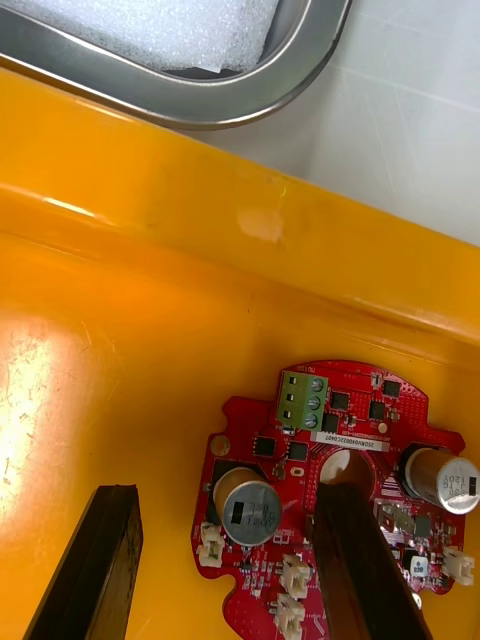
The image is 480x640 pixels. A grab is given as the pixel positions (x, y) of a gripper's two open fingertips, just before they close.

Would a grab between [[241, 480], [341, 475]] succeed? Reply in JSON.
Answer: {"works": false, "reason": "misses"}

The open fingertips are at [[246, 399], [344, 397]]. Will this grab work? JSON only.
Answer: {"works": true}

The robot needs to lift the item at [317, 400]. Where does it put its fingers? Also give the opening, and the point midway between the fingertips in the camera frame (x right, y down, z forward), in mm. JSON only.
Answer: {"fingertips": [[247, 395], [344, 400]], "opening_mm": 31, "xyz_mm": [20, 26, 119]}

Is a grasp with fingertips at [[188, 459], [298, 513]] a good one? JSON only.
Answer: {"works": true}

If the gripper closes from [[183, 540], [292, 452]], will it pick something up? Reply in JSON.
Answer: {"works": true}

